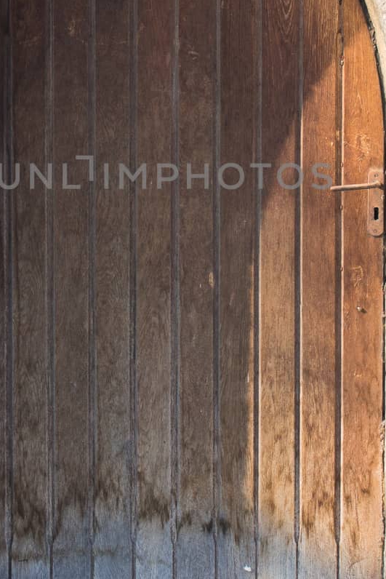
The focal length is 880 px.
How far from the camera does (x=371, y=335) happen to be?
2.57 m

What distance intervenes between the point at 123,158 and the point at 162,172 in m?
0.12

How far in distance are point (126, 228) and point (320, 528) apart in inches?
40.3

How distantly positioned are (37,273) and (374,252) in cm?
96

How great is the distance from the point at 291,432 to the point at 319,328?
1.02ft

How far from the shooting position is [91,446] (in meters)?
2.60

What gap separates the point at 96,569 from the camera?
2.66 m

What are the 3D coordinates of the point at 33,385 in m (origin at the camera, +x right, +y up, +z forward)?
(-0.45, -0.27, 2.56)

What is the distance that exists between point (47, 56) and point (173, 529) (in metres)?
1.40

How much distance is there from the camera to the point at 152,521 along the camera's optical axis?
2.65 metres

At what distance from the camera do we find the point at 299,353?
8.47 ft

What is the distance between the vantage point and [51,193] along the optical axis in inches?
97.5

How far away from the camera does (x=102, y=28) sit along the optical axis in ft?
7.90

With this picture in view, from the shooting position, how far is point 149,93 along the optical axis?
8.01ft

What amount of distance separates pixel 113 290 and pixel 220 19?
825mm

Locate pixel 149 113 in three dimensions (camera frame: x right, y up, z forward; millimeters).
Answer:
(-122, 495, 2449)

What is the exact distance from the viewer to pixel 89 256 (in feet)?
8.22

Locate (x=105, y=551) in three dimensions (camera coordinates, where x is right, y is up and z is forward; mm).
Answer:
(-255, -745, 2655)
